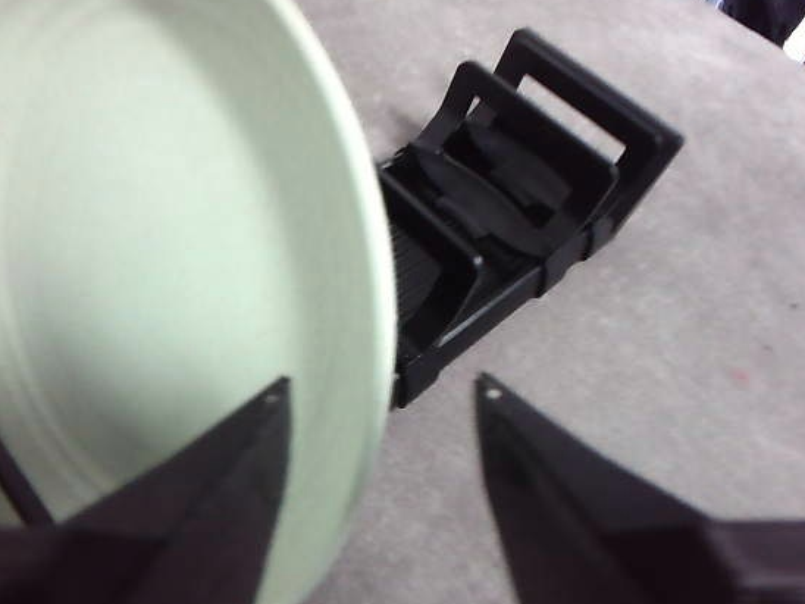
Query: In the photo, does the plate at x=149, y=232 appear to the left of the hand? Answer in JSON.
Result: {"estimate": true}
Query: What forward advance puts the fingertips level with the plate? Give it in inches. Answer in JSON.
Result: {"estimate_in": 3}
